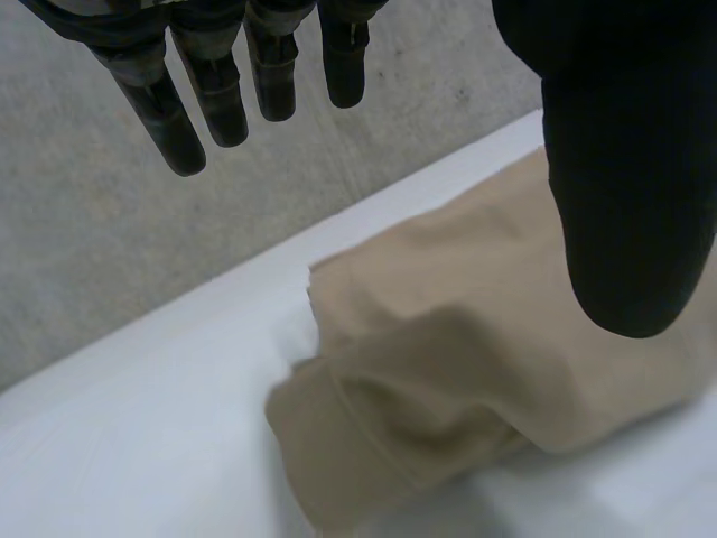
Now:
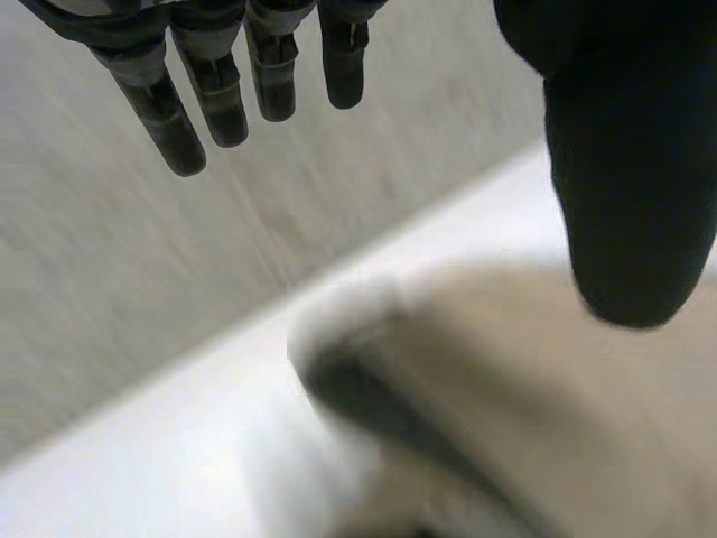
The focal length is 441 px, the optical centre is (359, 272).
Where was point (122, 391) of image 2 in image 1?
[196, 280]
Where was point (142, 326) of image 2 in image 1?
[217, 218]
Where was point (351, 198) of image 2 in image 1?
[426, 108]
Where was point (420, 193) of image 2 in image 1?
[500, 108]
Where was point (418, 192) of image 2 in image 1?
[497, 107]
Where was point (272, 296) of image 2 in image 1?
[341, 203]
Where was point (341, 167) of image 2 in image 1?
[418, 73]
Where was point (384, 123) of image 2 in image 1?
[467, 28]
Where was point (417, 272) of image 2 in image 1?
[494, 172]
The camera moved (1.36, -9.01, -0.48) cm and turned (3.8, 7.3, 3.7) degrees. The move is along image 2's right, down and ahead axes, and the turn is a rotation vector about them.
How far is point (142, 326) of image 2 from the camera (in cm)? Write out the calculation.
Same point in image 1: (217, 218)
Lens distortion: small
Without the rotation = (217, 218) rotated by (-3.8, -7.3, -3.7) degrees = (151, 257)
Disparity in y = 257 − 326 = -69 px
Pixels from centre = 257 − 272 = -15 px
Depth = (focal length × move down − pixels from centre × move ahead) / disparity = (441 × (-9.01) − (-15) × (-0.48)) / (-69) = (-3973.41 − 7.2) / (-69) = -3980.61 / (-69) = 57.7 cm
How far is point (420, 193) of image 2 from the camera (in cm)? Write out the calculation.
Same point in image 1: (500, 108)
Lens distortion: small
Without the rotation = (500, 108) rotated by (-3.8, -7.3, -3.7) degrees = (429, 138)
Disparity in y = 138 − 193 = -55 px
Pixels from centre = 138 − 272 = -134 px
Depth = (focal length × move down − pixels from centre × move ahead) / disparity = (441 × (-9.01) − (-134) × (-0.48)) / (-55) = (-3973.41 − 64.32) / (-55) = -4037.73 / (-55) = 73.4 cm
